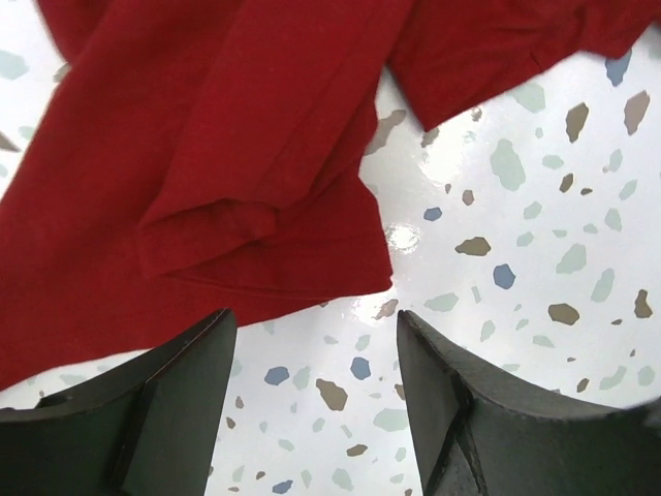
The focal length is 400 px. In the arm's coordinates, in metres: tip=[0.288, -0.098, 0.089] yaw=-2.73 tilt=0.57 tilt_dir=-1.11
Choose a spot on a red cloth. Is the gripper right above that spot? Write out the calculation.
Red cloth: pixel (187, 186)
Spot straight below the gripper: (323, 266)
Offset right in the image ≈ -0.056 m
Offset up in the image ≈ 0.044 m
Image right, in the arm's axes = (cos(yaw), sin(yaw)) = (cos(-2.73), sin(-2.73)) = (-0.916, -0.400)
Image up, in the arm's axes = (-sin(yaw), cos(yaw)) = (0.400, -0.916)
Move = offset right × image right + offset up × image up = -0.056 × (-0.916, -0.400) + 0.044 × (0.400, -0.916) = (0.069, -0.018) m
Goal = tip + move = (0.288, -0.098) + (0.069, -0.018) = (0.357, -0.116) m
Length of the move = √(0.069² + (-0.018)²) = 0.071 m
Lined up (within 0.02 m)? 0.071 ≥ 0.02, so no
